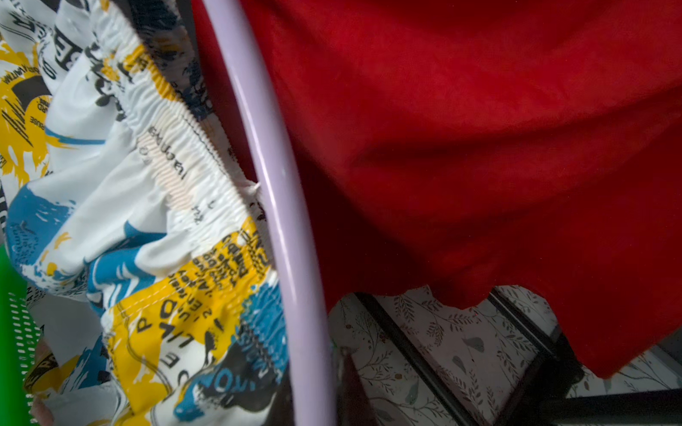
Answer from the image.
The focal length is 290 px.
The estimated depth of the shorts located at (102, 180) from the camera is 119 millimetres.
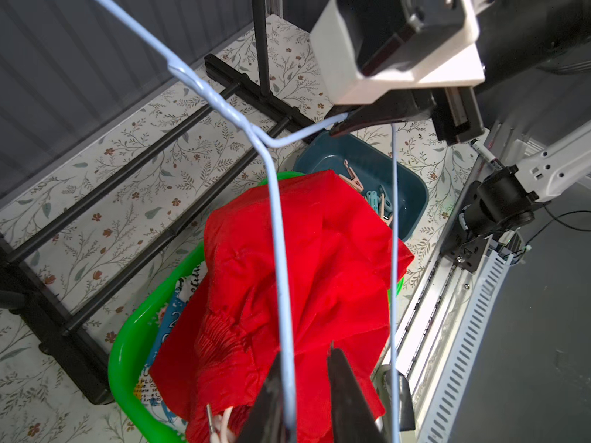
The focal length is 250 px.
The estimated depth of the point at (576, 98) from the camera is 494 millimetres.
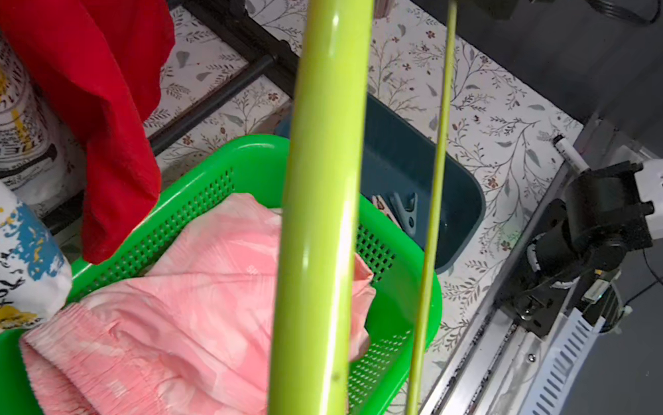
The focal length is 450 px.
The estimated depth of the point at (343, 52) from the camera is 65 millimetres.
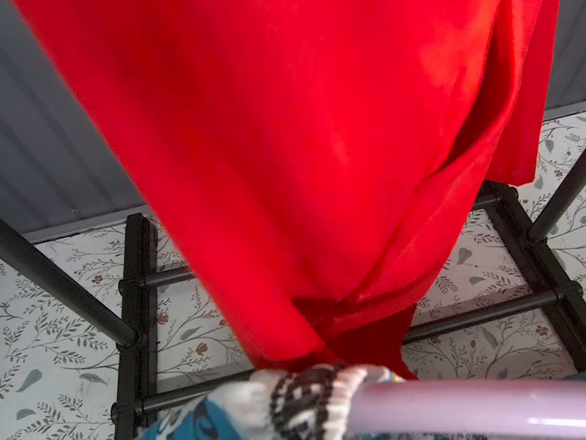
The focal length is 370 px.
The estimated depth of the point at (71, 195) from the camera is 622 millimetres.
